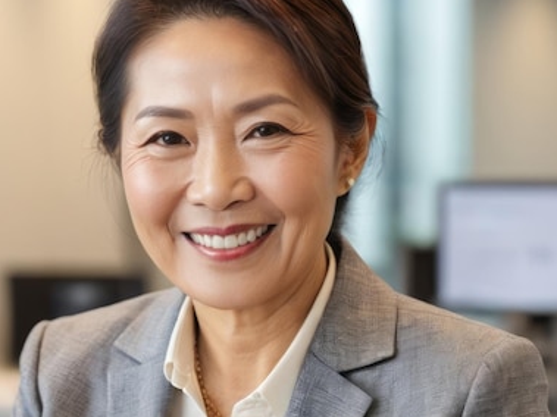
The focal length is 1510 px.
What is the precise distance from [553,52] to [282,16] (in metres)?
9.86

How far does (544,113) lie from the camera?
36.2 ft

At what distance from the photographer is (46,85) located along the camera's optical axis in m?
6.51

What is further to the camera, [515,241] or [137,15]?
[515,241]

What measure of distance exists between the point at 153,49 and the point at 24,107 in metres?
5.05

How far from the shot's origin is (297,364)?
155 centimetres

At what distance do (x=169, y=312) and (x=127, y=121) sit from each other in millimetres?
231

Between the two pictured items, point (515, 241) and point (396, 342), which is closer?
point (396, 342)

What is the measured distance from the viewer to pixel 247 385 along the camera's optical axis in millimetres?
1580

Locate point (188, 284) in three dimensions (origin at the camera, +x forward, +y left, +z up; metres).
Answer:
(1.51, 0.09, -0.08)

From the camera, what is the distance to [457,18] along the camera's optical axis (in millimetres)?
10885

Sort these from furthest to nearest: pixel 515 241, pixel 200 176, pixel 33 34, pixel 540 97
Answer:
1. pixel 540 97
2. pixel 33 34
3. pixel 515 241
4. pixel 200 176

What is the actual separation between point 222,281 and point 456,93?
31.3ft

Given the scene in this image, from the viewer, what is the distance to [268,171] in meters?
1.43

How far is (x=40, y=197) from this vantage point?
654 cm

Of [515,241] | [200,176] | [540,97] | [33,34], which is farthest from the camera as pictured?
[540,97]

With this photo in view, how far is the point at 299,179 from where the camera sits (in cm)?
144

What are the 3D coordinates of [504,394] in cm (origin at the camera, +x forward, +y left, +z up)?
(143, -21, -18)

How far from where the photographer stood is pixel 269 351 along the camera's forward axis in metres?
1.56

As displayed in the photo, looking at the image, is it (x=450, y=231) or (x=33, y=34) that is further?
(x=33, y=34)

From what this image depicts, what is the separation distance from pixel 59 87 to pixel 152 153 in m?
5.18

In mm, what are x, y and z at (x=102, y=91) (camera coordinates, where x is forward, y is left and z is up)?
(1577, 184, 122)

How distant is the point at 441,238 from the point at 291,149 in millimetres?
3329
